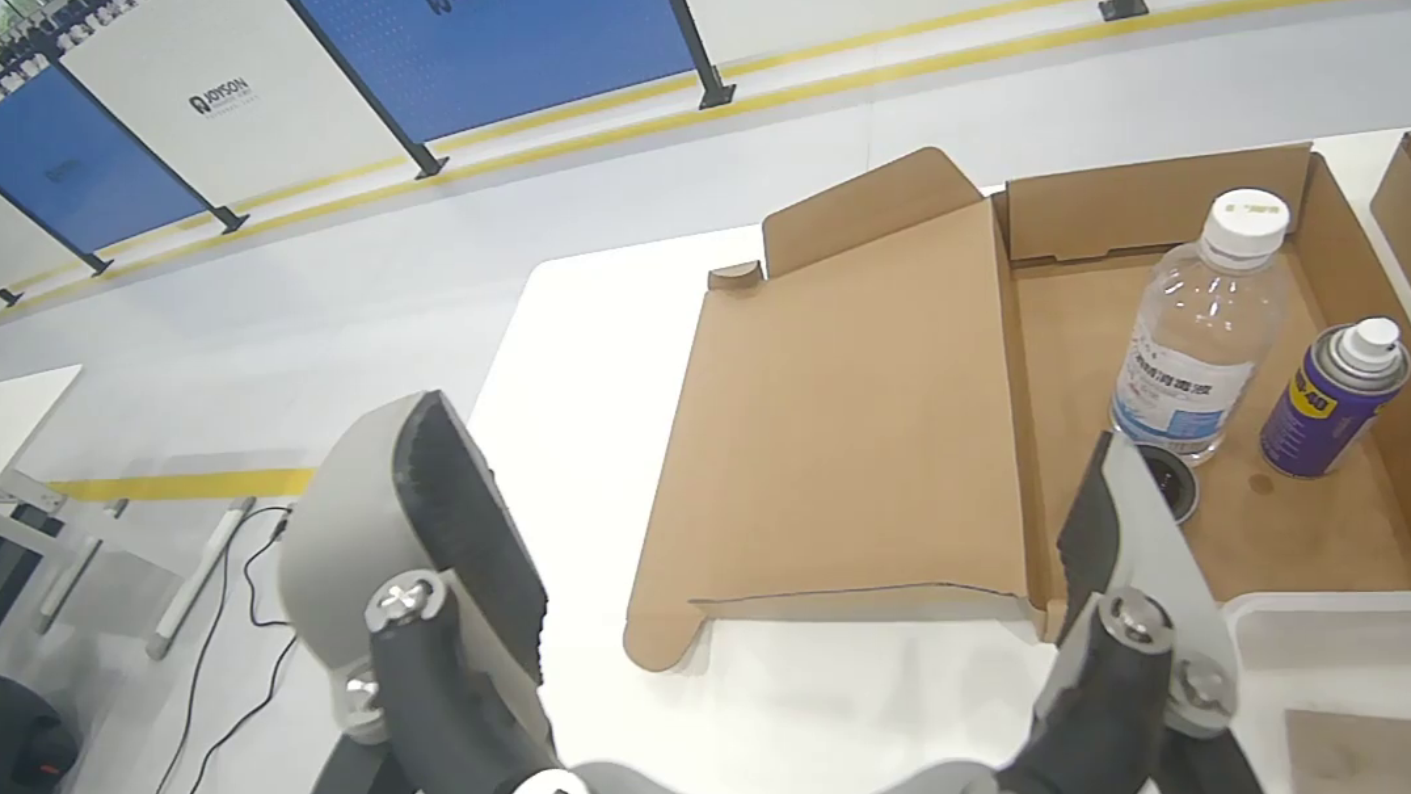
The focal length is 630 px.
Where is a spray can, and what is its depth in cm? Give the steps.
Position in the image: (1352, 372)
Endpoints: (1301, 366), (1369, 424)
Apparent size = √((1369 - 1301)² + (424 - 366)²) = 89 px
Actual size ≈ 4.4 cm
Distance from the camera = focal length · actual size / apparent size = 630 · 4.4 / 89 = 31.1 cm
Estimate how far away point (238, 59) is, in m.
2.584
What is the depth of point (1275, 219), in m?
0.252
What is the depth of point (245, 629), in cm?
150.6
